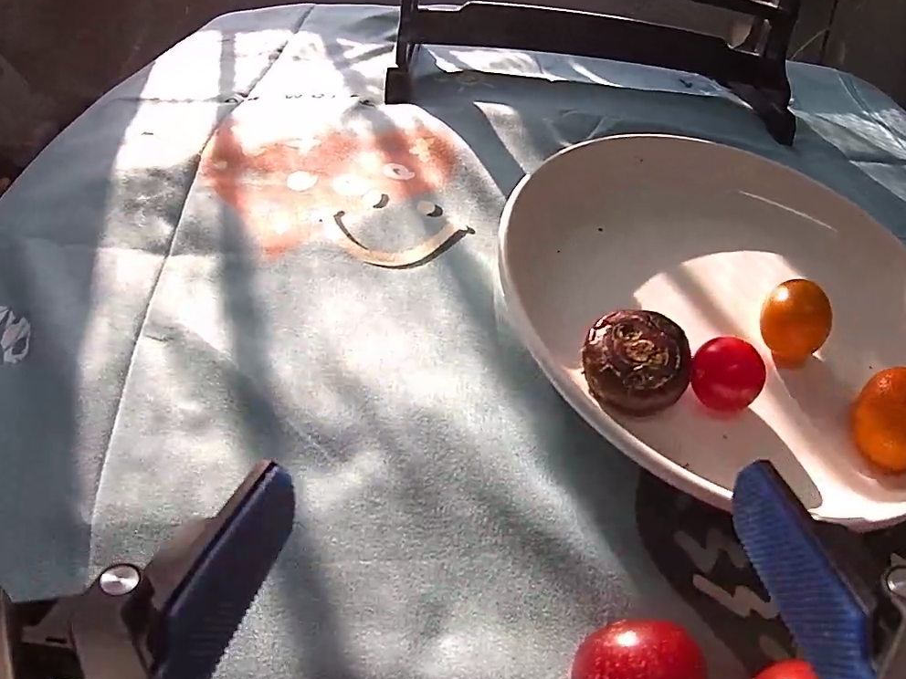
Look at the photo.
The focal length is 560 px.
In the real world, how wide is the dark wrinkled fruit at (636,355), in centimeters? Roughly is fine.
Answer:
About 4 cm
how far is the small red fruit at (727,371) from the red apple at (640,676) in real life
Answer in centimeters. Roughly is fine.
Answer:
About 12 cm
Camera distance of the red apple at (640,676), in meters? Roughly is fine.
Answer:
About 0.12 m
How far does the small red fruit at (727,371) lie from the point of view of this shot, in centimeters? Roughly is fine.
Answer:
About 20 cm
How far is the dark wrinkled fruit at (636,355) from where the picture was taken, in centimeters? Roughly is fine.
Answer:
About 21 cm
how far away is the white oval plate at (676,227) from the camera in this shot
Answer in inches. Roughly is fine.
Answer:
About 12 in
